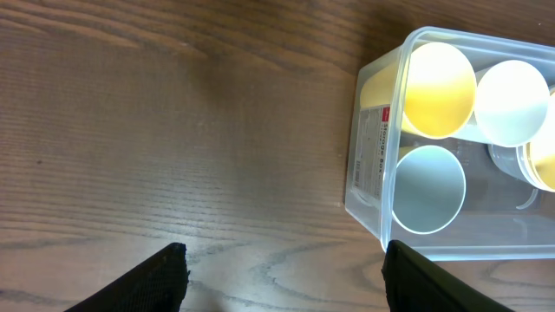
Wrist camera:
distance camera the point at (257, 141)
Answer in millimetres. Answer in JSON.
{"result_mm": 289}
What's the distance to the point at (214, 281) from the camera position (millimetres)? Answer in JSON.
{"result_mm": 296}
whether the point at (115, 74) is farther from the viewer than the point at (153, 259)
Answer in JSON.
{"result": true}
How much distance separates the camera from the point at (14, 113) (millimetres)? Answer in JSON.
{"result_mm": 237}
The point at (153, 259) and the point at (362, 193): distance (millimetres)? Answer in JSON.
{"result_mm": 208}
